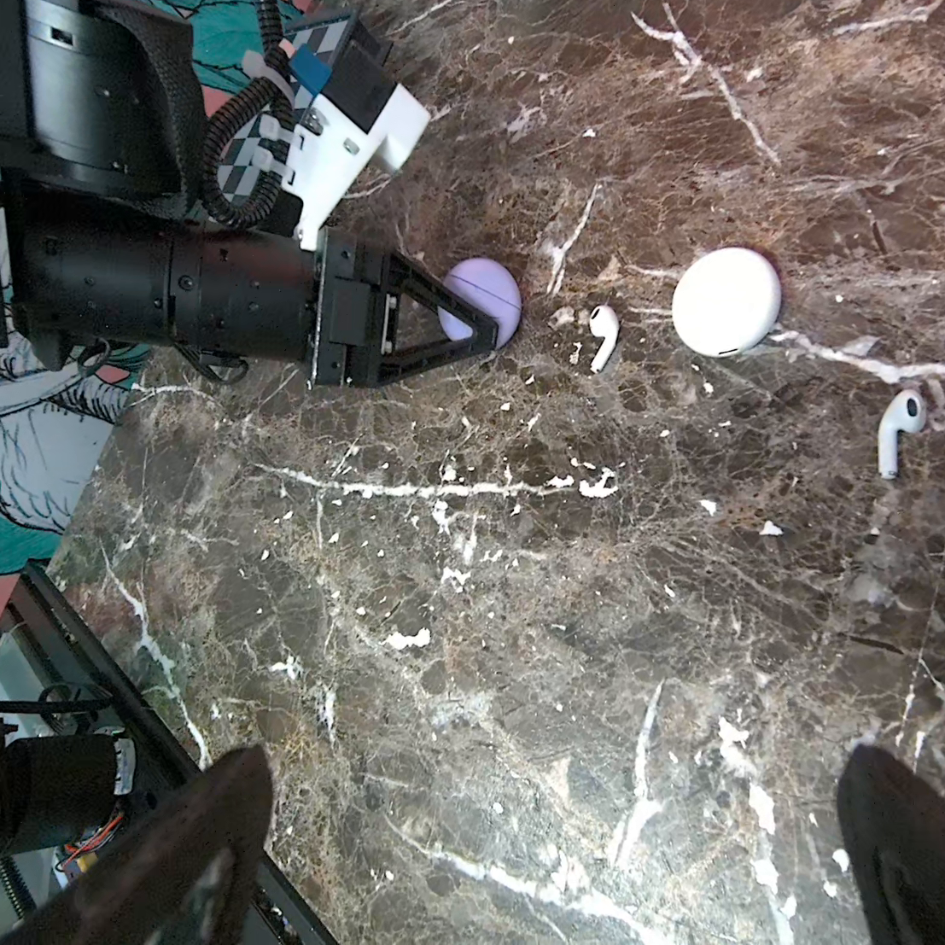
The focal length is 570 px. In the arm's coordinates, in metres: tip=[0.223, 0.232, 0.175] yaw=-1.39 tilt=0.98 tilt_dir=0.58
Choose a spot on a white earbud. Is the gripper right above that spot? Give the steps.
White earbud: at (907, 413)
Where the gripper would land: (754, 741)
Offset right in the picture ≈ 0.077 m
Offset up in the picture ≈ 0.108 m
Picture right, in the arm's axes = (cos(yaw), sin(yaw)) = (cos(-1.39), sin(-1.39)) = (0.180, -0.984)
Picture up, in the arm's axes = (-sin(yaw), cos(yaw)) = (0.984, 0.180)
Move = offset right × picture right + offset up × picture up = 0.077 × (0.180, -0.984) + 0.108 × (0.984, 0.180) = (0.120, -0.056) m
New position = tip + move = (0.223, 0.232) + (0.120, -0.056) = (0.343, 0.176) m
Distance to move = √(0.120² + (-0.056)²) = 0.132 m
Lined up (within 0.02 m)? 0.132 ≥ 0.02, so no
